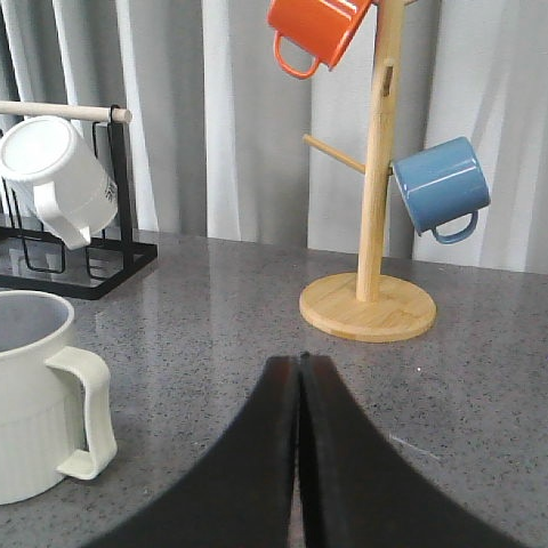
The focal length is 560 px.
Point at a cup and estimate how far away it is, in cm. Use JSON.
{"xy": [7, 394], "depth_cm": 29.3}
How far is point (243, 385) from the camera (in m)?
0.434
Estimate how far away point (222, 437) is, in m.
0.086
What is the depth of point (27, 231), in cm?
71.2
